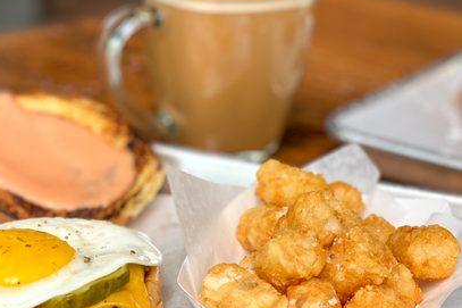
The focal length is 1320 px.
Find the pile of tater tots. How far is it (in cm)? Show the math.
Location: (324, 261)
Edge pixels: (210, 268), (453, 268)
Span in the image = 453 - 210 = 243 px
Physical span ~ 10.0 cm
Distance = focal length * physical span / span in the image = 1320 * 10.0 / 243 = 54.3 cm
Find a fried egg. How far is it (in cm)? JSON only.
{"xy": [13, 264], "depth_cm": 51.5}
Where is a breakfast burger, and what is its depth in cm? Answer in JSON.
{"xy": [25, 307], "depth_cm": 50.5}
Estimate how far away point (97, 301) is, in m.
0.52
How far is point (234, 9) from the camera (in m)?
0.72
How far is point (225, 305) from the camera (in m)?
0.53
